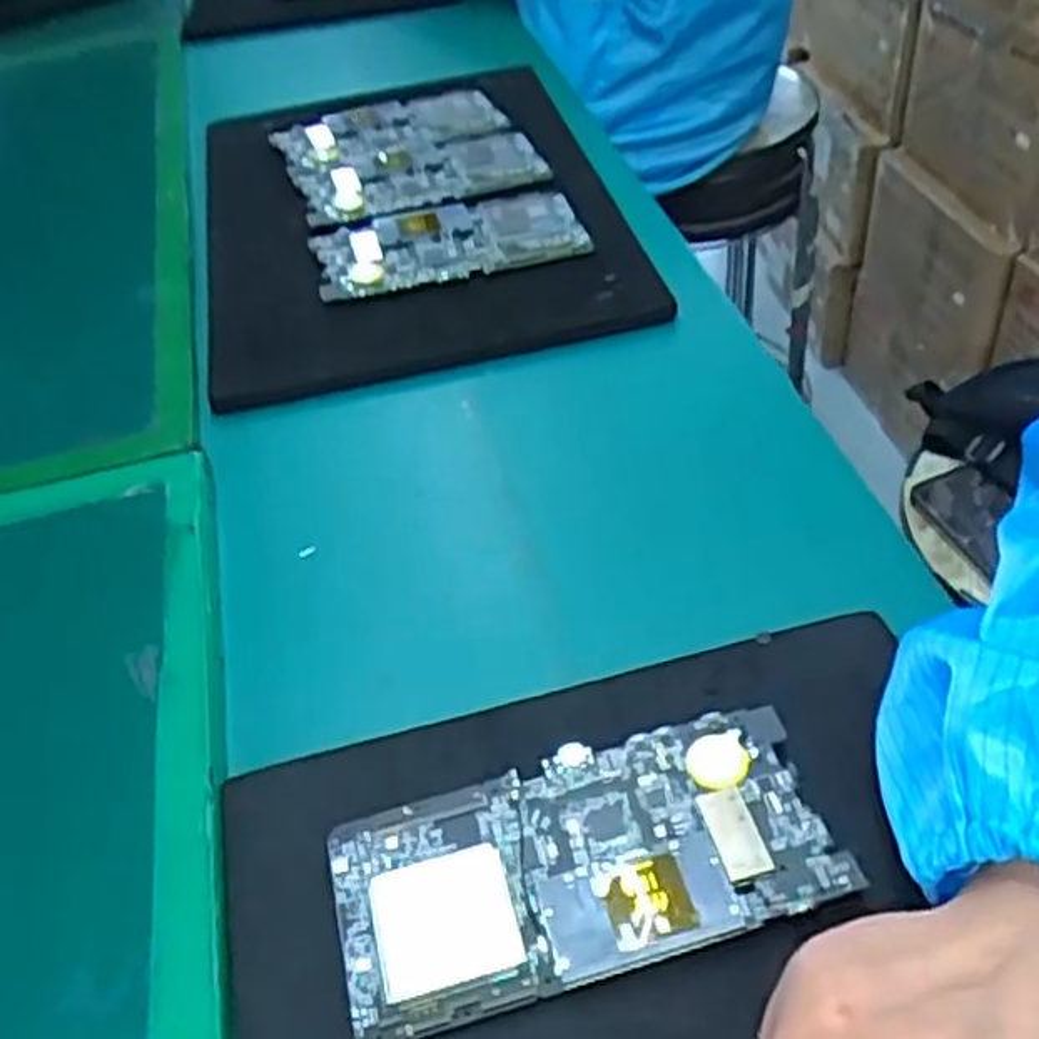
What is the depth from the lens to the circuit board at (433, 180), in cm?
65.3
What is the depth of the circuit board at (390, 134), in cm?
69.6
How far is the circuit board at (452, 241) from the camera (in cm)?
59.1
